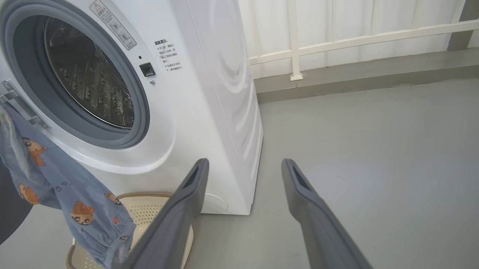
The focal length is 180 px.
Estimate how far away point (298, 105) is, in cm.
93.3
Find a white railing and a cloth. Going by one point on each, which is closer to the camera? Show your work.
White railing: at (273, 56), depth ~ 96.5 cm
Cloth: at (55, 184), depth ~ 26.4 cm
Comparison: 26.4 < 96.5
Closer: cloth
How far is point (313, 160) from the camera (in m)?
0.607
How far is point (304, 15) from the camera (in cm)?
89.2
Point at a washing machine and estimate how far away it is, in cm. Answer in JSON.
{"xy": [125, 75], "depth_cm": 30.9}
